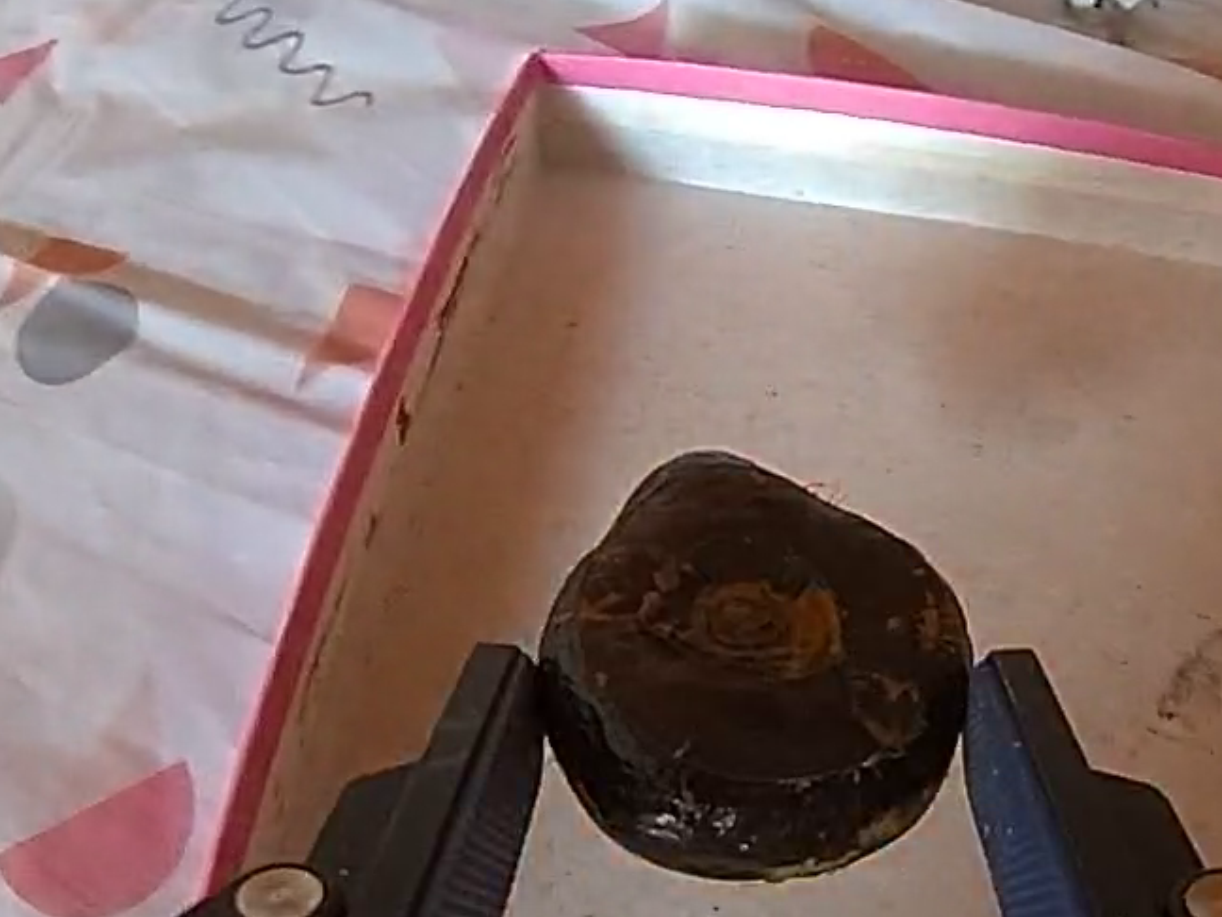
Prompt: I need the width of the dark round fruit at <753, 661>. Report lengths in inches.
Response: 1.6 inches

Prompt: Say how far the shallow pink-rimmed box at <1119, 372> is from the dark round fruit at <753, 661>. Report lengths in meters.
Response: 0.143 meters

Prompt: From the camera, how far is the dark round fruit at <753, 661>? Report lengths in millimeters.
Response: 109 millimeters

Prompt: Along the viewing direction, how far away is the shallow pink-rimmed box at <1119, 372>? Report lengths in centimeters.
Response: 22.7 centimeters

